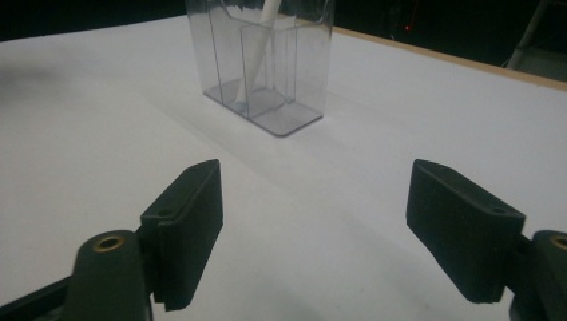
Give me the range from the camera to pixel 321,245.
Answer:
Roughly 16.2 centimetres.
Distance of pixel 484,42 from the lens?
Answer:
Roughly 153.1 centimetres.
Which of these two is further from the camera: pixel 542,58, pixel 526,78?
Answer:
Pixel 542,58.
